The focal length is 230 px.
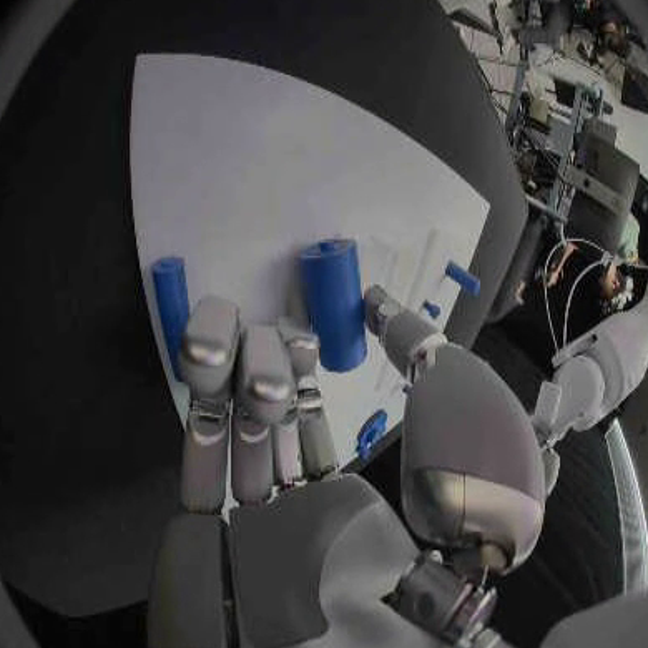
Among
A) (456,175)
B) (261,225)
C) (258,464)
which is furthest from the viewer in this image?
(456,175)

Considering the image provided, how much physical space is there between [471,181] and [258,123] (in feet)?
0.794

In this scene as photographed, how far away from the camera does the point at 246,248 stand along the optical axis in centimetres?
10.9

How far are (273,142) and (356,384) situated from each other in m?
0.198

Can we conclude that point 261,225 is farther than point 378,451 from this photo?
No

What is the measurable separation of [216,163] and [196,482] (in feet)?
0.339

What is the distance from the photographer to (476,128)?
0.170m

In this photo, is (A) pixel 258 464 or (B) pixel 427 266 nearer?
(A) pixel 258 464

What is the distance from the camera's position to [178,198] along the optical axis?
8.0 centimetres

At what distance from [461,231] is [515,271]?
53.41 inches

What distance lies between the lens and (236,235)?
0.103m

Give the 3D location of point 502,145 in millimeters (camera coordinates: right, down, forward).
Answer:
(238, -205, 212)

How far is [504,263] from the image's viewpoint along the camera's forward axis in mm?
476

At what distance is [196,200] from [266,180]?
3.3 centimetres

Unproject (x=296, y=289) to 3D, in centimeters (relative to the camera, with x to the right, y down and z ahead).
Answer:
(-1.7, -1.7, 13.8)

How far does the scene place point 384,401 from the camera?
31.9 centimetres

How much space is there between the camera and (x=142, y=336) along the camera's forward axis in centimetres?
9.5

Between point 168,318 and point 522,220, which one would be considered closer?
point 168,318

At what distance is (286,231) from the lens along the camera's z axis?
4.61 inches

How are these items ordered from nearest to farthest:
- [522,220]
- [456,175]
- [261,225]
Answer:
[261,225], [456,175], [522,220]

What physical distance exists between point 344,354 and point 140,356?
11.6cm

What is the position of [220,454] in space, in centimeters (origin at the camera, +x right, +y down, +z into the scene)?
(-4.1, 3.9, 7.5)

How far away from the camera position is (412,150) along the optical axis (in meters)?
0.138
